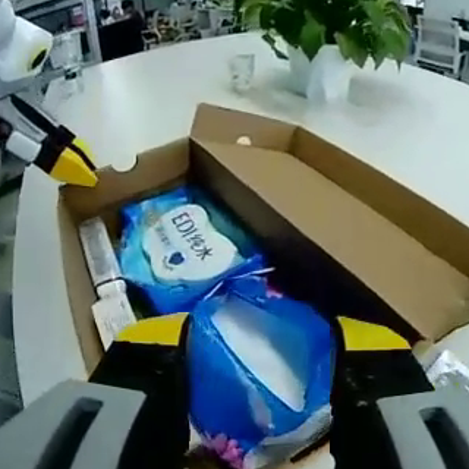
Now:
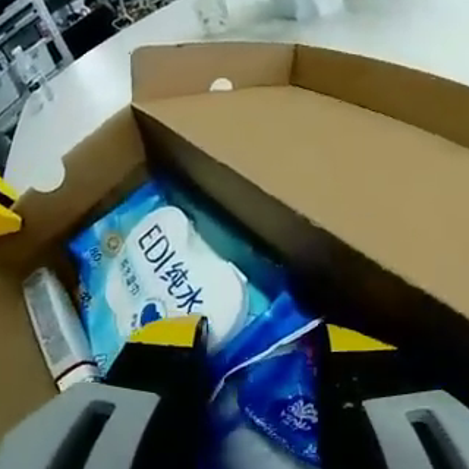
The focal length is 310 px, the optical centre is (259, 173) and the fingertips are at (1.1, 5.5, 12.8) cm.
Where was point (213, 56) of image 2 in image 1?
[245, 121]
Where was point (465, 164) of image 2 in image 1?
[379, 225]
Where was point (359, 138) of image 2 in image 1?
[316, 193]
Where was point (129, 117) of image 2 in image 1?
[186, 145]
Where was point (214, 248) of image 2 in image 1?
[221, 231]
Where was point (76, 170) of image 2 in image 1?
[144, 166]
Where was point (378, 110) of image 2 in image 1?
[336, 182]
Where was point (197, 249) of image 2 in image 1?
[209, 229]
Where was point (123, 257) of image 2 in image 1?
[158, 226]
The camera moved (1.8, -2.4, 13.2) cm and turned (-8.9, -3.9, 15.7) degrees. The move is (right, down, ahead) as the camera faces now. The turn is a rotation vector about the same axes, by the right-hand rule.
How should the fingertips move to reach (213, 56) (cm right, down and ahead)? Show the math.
Match in image 1: (245, 121)
Lens distortion: too large to triangulate
Depth by eye ~ 22.4 cm
Right of the camera ~ -3.6 cm
Down from the camera ~ -9.0 cm
From the fingertips = (right, down, depth) - fingertips = (-3.6, -9.0, 22.4) - (1.1, 5.5, 12.8) = (-4.7, -14.5, 9.6) cm
If I closed now, would that point be between the fingertips? no
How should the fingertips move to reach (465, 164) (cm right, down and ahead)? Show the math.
Match in image 1: (379, 225)
Lens distortion: too large to triangulate
Depth by eye ~ 14.2 cm
Right of the camera ~ 11.2 cm
Down from the camera ~ -0.5 cm
From the fingertips = (right, down, depth) - fingertips = (11.2, -0.5, 14.2) - (1.1, 5.5, 12.8) = (10.1, -6.0, 1.4) cm
If I closed now, would that point be between the fingertips? no
